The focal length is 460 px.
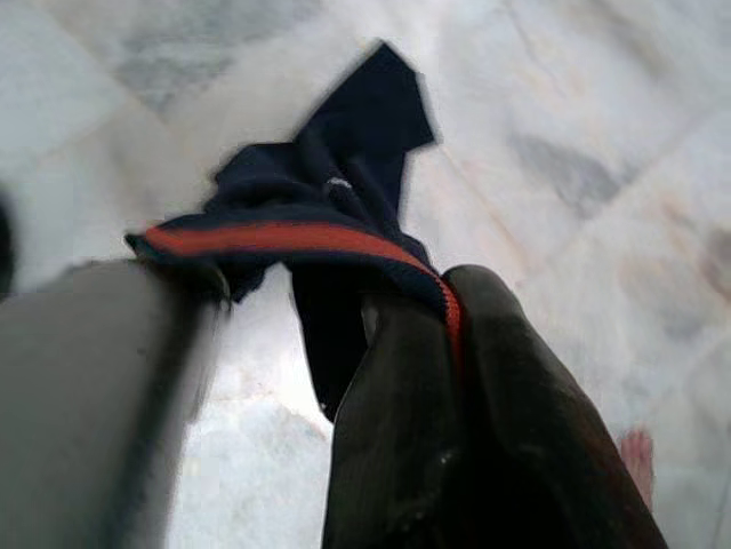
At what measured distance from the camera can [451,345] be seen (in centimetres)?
6.7

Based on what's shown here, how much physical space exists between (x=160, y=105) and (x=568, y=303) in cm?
63.9

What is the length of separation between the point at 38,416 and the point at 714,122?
0.96 m

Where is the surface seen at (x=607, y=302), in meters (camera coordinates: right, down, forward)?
(0.387, 0.056, 0.743)

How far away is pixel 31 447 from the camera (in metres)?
0.06

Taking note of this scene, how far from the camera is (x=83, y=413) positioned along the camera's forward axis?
6.6cm

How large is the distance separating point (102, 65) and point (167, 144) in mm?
104

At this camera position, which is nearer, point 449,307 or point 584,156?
point 449,307

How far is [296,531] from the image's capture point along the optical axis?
2.069ft

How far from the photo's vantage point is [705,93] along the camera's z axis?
2.430 feet

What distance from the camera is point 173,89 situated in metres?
0.52

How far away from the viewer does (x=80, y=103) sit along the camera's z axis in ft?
1.65

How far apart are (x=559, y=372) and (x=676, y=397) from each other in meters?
0.97

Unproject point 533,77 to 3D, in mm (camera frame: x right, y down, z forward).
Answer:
(226, -261, 627)

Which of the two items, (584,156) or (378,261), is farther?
(584,156)

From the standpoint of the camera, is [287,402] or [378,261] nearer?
[378,261]

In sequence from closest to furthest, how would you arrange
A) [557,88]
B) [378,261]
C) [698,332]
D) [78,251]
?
[378,261] < [78,251] < [557,88] < [698,332]

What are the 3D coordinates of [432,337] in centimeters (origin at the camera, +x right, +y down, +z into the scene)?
(0.9, 1.0, 6.5)

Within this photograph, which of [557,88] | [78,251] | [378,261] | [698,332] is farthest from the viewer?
[698,332]

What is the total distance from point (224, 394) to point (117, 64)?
1.342ft

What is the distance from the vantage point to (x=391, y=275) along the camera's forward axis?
0.244 feet

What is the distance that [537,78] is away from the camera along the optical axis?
629mm

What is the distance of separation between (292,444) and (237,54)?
49.3 centimetres
